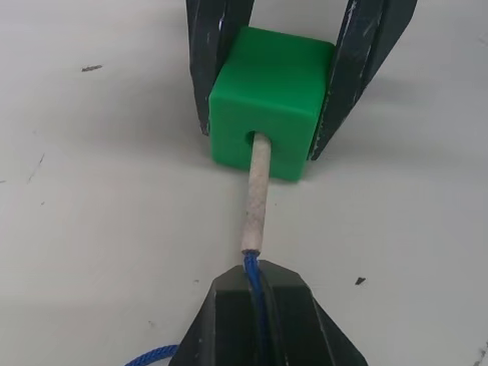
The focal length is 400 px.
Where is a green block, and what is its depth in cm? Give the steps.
Position in the image: (271, 85)
Edge pixels: (213, 87), (319, 114)
Size in pixels = sqrt((319 - 213)**2 + (114 - 87)**2) = 109 px
Actual size ~ 2.8 cm
Depth = focal length * actual size / size in pixels = 400 * 2.8 / 109 = 10.3 cm
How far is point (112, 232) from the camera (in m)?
0.113
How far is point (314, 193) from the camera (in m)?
0.120
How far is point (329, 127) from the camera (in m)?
0.107
